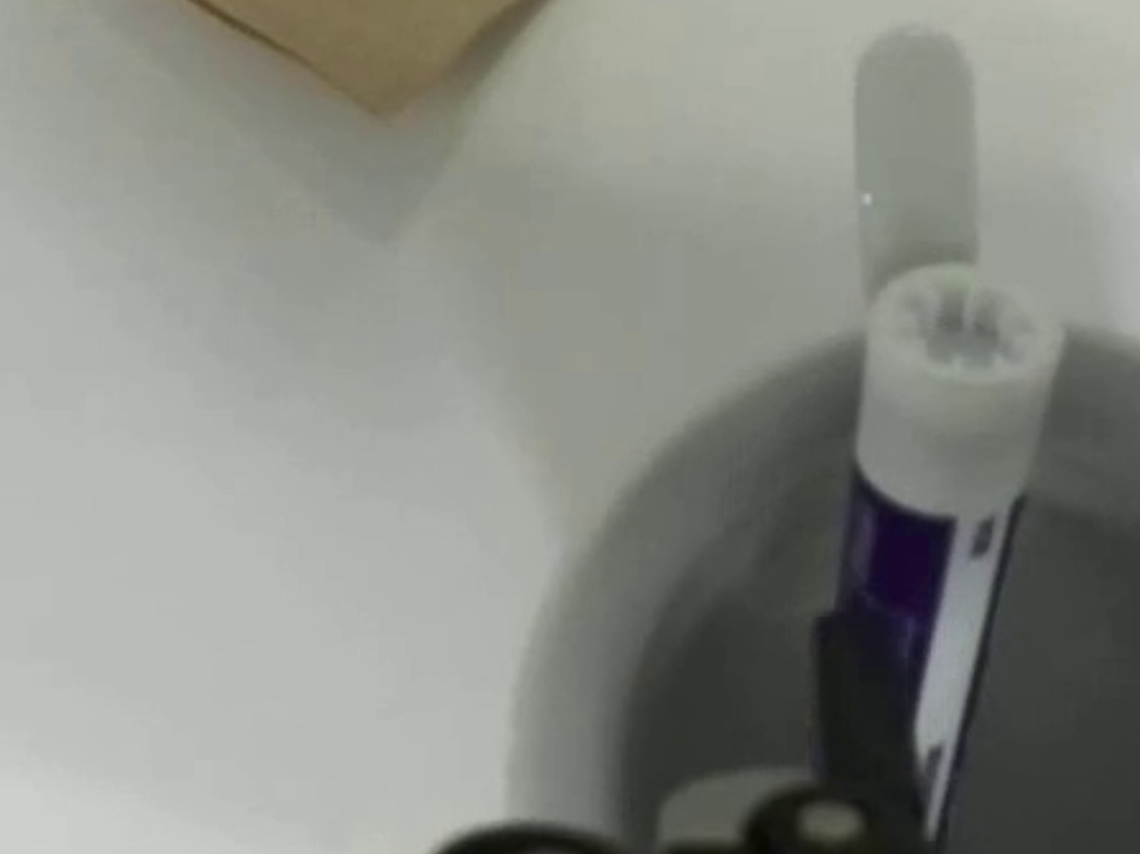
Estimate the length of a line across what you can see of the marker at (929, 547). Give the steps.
Physical size ≈ 1.6 cm
Opposite edges: (848, 527), (1006, 566)
Size in pixels = √((1006 - 848)² + (566 - 527)²) = 163 px
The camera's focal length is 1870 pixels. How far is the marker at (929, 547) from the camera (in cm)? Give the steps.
Depth = focal length · physical size / size in pixels = 1870 · 1.6 / 163 = 18.4 cm
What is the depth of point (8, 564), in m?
0.285
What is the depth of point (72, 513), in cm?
28.6
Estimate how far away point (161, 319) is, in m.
0.289
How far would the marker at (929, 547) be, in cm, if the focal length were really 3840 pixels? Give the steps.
Depth = focal length · physical size / size in pixels = 3840 · 1.6 / 163 = 37.7 cm
